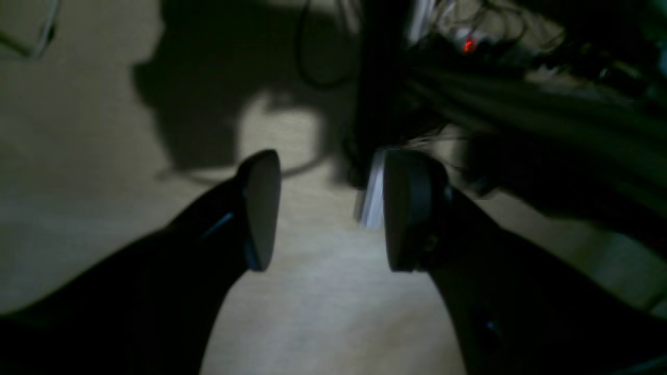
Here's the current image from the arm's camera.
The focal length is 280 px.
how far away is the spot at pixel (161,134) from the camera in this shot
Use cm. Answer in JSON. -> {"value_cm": 33.9}
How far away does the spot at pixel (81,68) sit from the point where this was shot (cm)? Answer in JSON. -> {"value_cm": 29.6}
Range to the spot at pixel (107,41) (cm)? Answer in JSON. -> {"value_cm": 29.1}
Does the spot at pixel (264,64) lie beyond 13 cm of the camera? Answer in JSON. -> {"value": true}
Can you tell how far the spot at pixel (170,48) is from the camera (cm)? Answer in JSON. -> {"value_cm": 30.5}
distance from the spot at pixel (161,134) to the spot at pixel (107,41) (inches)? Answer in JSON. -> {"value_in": 4.1}
